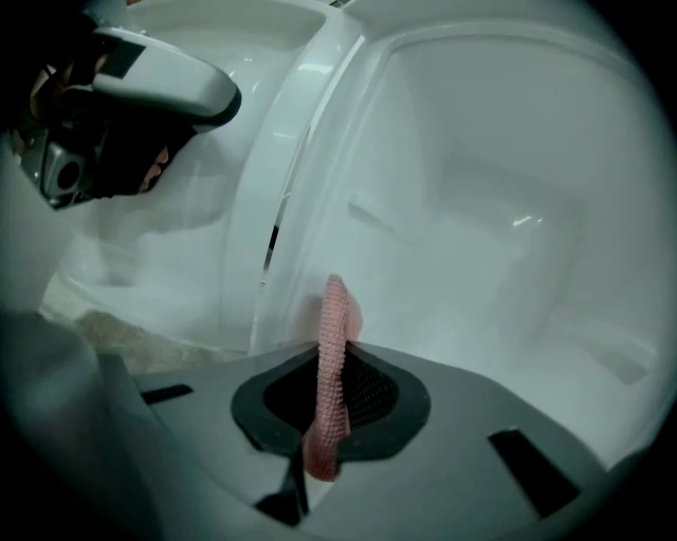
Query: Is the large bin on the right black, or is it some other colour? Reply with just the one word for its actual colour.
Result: White
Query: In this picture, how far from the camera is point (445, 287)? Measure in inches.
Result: 7.0
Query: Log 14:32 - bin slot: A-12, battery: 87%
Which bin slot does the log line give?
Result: The log line gives bin slot A-12.
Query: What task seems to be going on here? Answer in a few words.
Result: Moving a cloth between bins
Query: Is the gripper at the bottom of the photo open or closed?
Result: The gripper looks closed, pinching something soft between its jaws.
